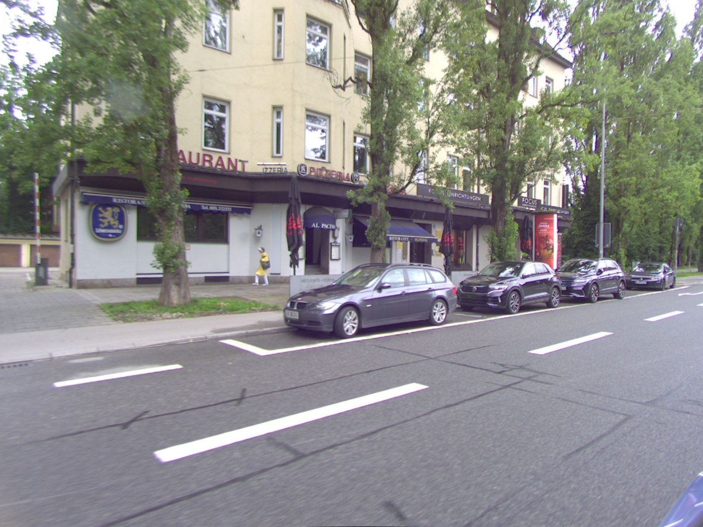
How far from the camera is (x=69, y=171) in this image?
15873 mm

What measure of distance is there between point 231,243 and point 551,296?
522 inches

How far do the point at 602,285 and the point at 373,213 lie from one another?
8.97m

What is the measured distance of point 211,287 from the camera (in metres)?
17.1

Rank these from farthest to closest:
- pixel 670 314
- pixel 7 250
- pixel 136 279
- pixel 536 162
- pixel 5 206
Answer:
1. pixel 5 206
2. pixel 7 250
3. pixel 536 162
4. pixel 136 279
5. pixel 670 314

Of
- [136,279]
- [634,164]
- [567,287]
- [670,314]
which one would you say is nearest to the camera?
[670,314]

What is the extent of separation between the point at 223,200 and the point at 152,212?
25.5 feet

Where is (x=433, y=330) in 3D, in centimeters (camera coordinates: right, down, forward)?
(175, 137, 932)

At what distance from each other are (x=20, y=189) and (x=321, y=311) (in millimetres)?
47207

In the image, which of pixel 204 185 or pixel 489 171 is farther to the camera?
pixel 489 171

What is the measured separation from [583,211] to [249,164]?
37.0m

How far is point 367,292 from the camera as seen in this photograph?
29.2 feet

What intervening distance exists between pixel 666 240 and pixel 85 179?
64219 millimetres

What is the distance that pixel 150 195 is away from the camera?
11.3 meters

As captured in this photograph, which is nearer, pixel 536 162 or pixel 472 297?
pixel 472 297

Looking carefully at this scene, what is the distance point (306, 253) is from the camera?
23.2 m

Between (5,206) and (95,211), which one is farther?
(5,206)

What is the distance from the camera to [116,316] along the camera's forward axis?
32.9 feet

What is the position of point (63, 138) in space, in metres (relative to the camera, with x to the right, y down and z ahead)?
(-6.97, -2.90, 10.72)

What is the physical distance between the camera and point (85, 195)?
15950 millimetres

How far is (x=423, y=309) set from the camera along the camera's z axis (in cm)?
987

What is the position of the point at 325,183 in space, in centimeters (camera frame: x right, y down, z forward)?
(-114, -344, 1952)

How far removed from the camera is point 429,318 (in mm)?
10214
